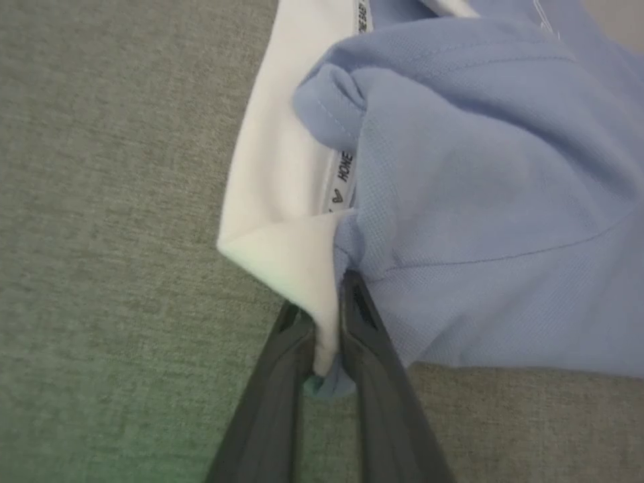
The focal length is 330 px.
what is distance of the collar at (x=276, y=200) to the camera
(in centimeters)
Approximately 11 centimeters

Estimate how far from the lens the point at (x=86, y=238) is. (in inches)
Approximately 4 inches

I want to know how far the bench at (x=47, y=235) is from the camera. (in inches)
Approximately 4 inches

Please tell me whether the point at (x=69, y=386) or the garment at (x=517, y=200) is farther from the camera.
The garment at (x=517, y=200)

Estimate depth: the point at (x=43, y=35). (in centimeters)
Approximately 12 centimeters

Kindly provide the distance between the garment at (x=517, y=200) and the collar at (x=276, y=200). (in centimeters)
Approximately 9 centimeters

